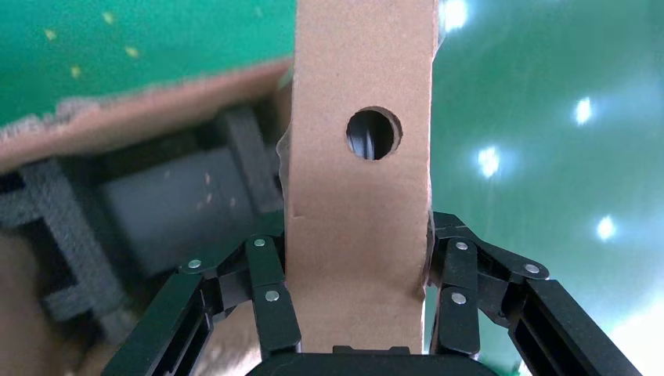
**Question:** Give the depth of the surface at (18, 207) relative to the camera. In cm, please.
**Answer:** Close to 40.2 cm.

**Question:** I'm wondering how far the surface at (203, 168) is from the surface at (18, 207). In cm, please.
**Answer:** Estimated: 22.6 cm.

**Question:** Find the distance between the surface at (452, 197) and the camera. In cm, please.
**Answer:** Looks like 68.6 cm.

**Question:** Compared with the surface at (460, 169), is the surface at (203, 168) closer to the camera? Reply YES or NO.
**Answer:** YES.

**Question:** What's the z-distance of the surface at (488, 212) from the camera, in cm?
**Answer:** Looks like 71.8 cm.

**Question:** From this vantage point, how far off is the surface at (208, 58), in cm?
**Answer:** The depth is 51.8 cm.

